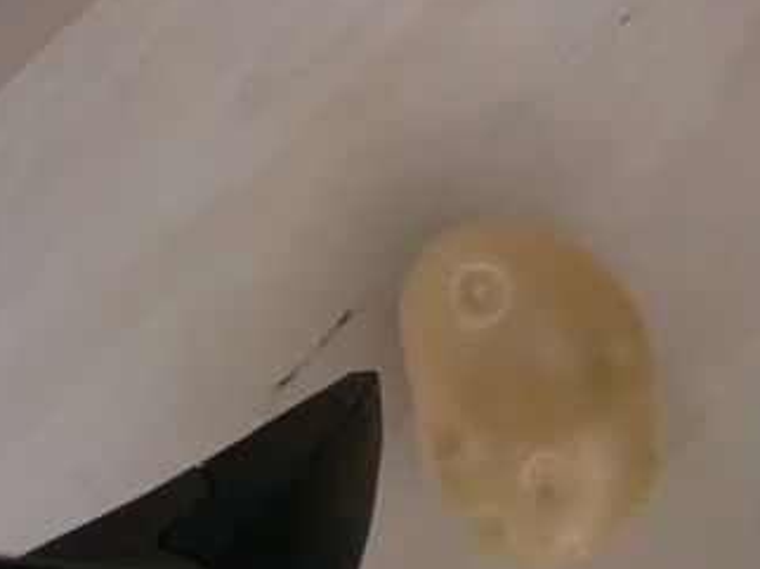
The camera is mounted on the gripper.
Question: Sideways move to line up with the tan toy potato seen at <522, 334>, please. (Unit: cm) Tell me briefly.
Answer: About 0.5 cm to the left, I think.

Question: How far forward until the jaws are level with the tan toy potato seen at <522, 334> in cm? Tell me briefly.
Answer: 1.1 cm ahead.

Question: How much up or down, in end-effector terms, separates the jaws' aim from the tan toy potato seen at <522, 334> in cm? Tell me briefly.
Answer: I'd say 0.6 cm up.

